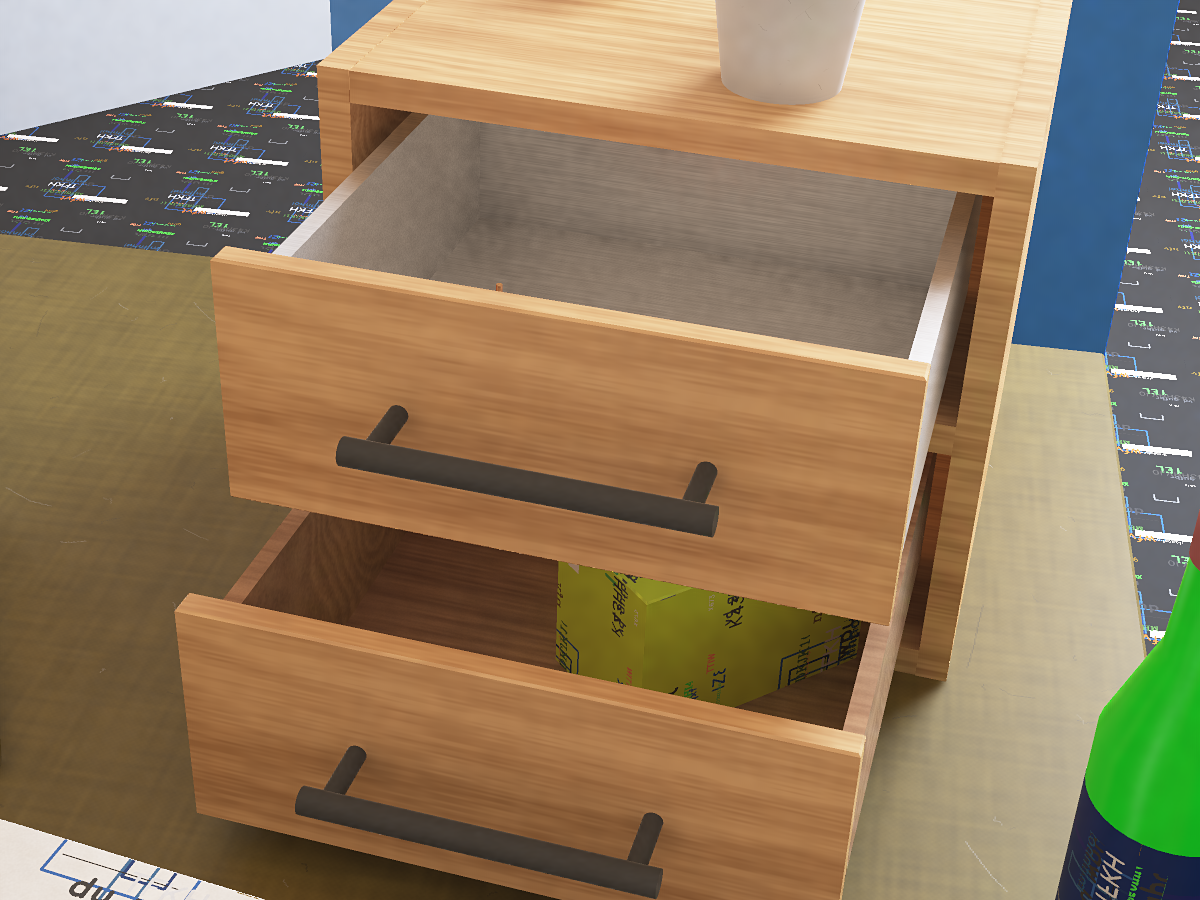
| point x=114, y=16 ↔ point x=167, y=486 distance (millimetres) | 2122 |
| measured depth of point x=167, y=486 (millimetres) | 972 |
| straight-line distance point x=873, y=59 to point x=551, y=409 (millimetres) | 263 |
